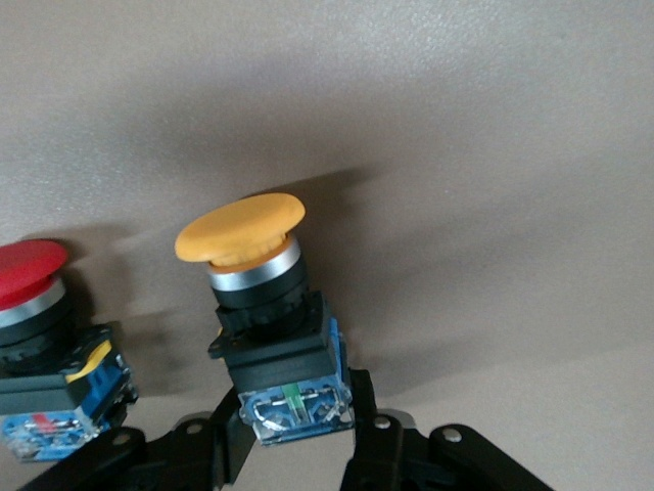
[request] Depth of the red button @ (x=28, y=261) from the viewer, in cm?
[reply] The camera is 13.0 cm from the red button @ (x=28, y=261).
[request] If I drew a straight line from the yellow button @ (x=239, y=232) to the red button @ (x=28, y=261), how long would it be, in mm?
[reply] Somewhere around 77 mm.
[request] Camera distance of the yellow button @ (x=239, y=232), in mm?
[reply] The camera is 112 mm from the yellow button @ (x=239, y=232).
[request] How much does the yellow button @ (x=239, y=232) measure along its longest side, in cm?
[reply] 4.0 cm.
